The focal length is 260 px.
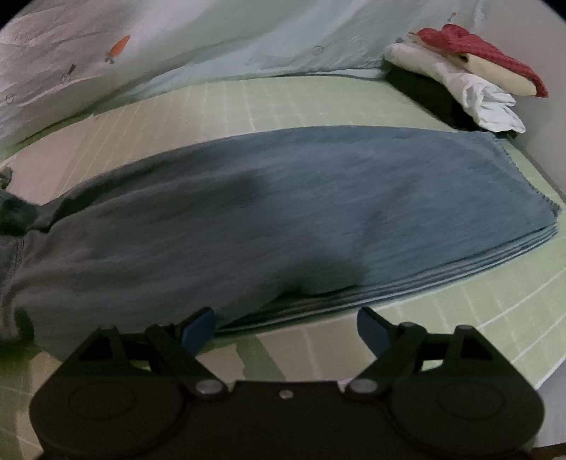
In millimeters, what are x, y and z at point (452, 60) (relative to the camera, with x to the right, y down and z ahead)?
(296, -335, 320)

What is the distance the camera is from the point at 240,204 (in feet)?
0.762

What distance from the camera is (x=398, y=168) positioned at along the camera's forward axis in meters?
0.283

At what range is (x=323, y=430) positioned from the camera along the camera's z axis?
0.042 metres

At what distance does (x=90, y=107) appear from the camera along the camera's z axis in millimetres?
413

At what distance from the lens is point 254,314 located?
17.6 centimetres

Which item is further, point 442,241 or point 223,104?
point 223,104

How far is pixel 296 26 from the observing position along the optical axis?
0.414 meters

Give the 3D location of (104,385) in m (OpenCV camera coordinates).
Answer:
(-0.045, 0.034, 0.046)

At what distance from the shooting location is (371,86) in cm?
50.2

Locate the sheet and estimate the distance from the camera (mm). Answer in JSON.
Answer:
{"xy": [459, 304], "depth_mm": 190}

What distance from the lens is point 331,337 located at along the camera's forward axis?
175 millimetres

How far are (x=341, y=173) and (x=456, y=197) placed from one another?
0.141 m

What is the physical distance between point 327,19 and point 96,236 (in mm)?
577

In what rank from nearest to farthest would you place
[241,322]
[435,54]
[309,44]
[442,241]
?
[241,322] < [442,241] < [435,54] < [309,44]

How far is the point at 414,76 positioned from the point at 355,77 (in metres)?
0.148

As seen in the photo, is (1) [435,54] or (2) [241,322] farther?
(1) [435,54]

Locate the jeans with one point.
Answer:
(283,212)

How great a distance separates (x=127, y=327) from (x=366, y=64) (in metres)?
0.695
